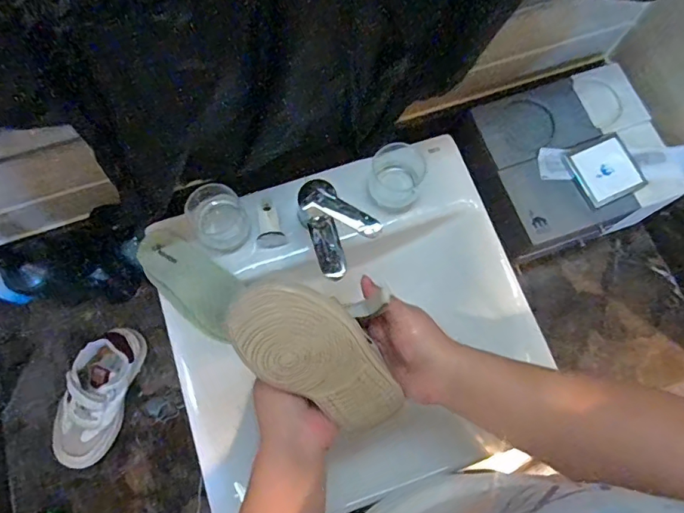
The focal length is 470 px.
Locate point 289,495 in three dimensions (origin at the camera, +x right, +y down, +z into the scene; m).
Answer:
(-0.042, 0.192, 0.382)

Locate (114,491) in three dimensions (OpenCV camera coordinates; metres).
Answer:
(-0.335, 0.346, 0.698)

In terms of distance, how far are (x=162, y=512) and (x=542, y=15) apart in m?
0.874

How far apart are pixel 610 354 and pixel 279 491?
61.8 cm

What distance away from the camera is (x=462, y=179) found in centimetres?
69.2

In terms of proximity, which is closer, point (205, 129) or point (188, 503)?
point (205, 129)

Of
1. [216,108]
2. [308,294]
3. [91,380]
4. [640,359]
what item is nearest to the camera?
[308,294]

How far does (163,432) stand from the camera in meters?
0.716

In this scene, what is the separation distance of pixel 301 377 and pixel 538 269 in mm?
545

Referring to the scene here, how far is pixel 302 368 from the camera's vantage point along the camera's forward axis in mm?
397

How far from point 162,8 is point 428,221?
426mm

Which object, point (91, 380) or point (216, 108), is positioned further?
point (91, 380)

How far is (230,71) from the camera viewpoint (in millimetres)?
587

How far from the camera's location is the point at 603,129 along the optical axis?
2.355ft

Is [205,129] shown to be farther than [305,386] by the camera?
Yes

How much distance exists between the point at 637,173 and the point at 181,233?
2.163ft

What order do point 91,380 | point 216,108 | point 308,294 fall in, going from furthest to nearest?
point 91,380, point 216,108, point 308,294

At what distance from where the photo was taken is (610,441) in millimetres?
359

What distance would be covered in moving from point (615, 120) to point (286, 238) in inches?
20.64

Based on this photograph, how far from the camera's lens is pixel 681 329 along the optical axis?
79.5 cm

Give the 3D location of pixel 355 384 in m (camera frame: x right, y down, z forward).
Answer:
(0.012, 0.113, 0.418)

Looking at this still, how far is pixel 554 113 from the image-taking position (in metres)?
0.724

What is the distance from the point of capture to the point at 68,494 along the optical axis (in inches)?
27.33
